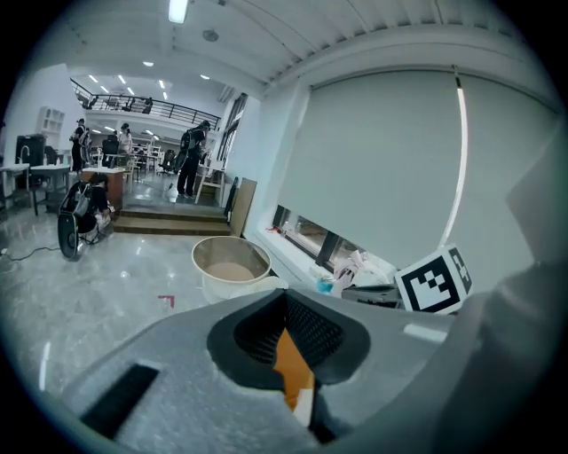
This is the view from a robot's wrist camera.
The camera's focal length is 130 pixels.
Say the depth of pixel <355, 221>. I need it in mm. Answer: The camera is 1049 millimetres from pixel <355, 221>.
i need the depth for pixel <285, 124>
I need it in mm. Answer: About 1504 millimetres.
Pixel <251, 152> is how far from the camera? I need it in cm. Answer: Approximately 216.6 centimetres.
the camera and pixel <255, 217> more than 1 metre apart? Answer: yep
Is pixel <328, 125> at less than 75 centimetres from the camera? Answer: nope
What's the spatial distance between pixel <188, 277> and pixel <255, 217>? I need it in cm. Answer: I'd say 114.2 centimetres.
